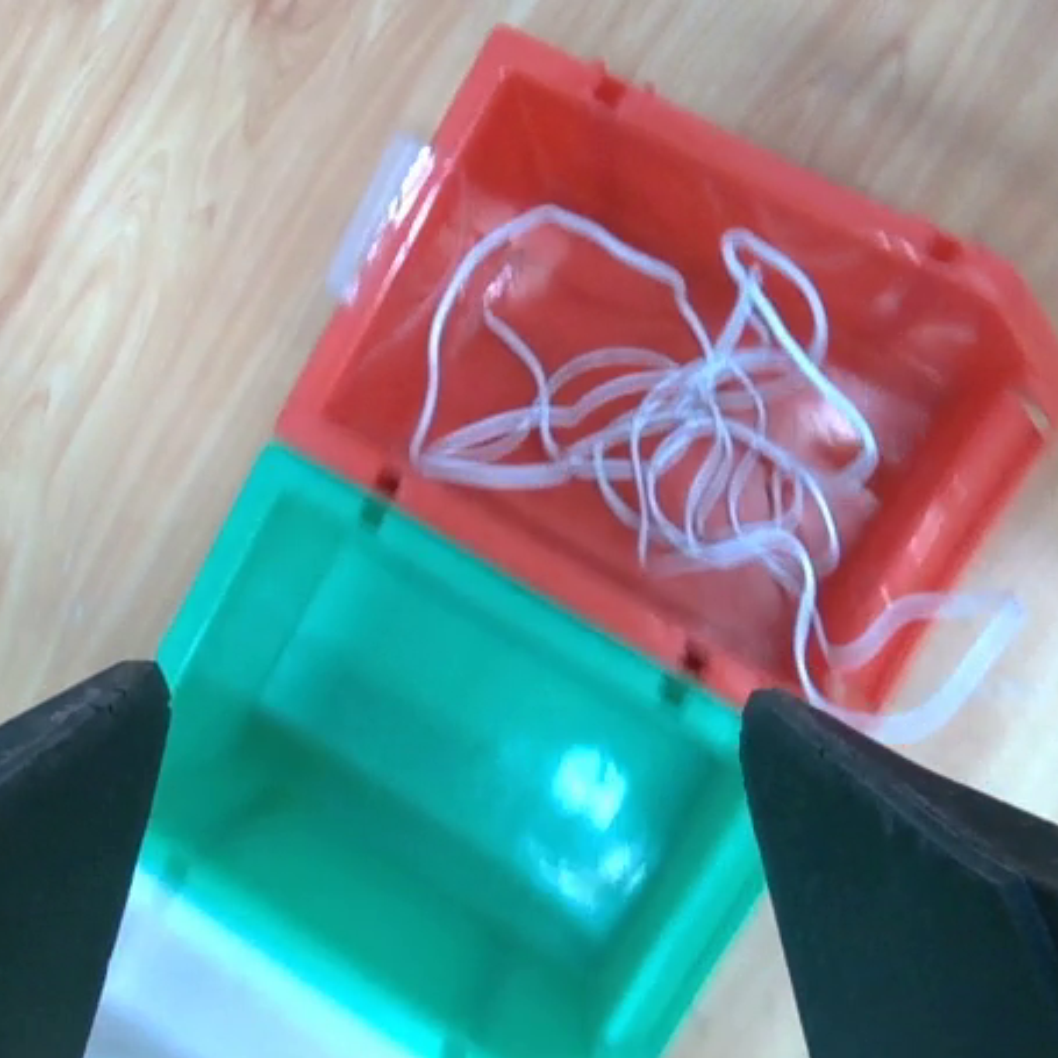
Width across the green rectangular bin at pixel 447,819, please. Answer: about 11.9 cm
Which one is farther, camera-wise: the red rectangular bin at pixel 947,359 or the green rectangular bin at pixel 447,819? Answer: the green rectangular bin
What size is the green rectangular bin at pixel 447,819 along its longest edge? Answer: about 17.9 cm
